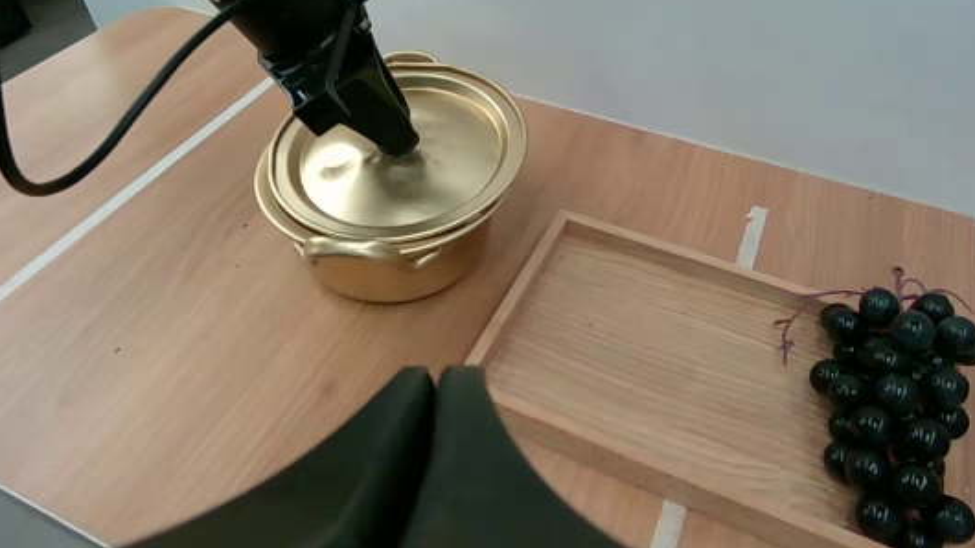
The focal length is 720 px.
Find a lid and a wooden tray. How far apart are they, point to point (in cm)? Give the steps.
Lid: at (333, 179), depth: about 44.9 cm
Wooden tray: at (628, 352), depth: about 43.1 cm
Offset across the image: about 21.1 cm
Depth offset = 44.9 - 43.1 = 1.8 cm
Total distance = sqrt(offset across the image^2 + depth offset^2) = sqrt(21.1^2 + 1.8^2) = 21.2 cm
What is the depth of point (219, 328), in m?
0.45
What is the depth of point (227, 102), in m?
0.63
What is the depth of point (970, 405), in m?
0.42
